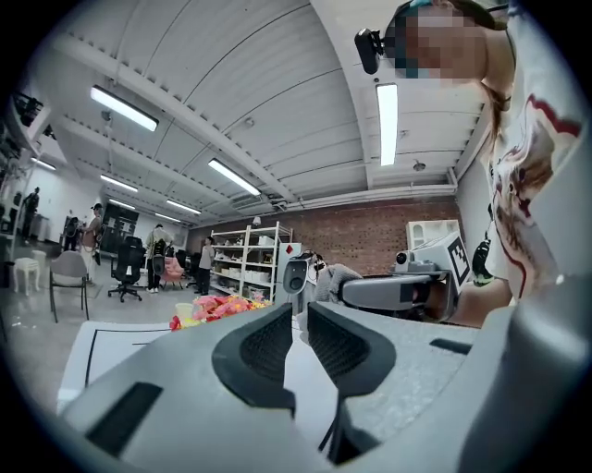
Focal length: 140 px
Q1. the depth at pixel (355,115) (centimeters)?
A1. That's 143.6 cm.

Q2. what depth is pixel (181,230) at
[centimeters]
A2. About 509.9 cm from the camera.

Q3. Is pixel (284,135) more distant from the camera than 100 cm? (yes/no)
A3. yes

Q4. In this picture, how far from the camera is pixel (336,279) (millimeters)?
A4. The camera is 144 mm from pixel (336,279).

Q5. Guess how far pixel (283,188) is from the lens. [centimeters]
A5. It's roughly 333.0 cm from the lens.

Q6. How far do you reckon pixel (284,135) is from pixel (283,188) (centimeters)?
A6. They're about 148.8 cm apart.

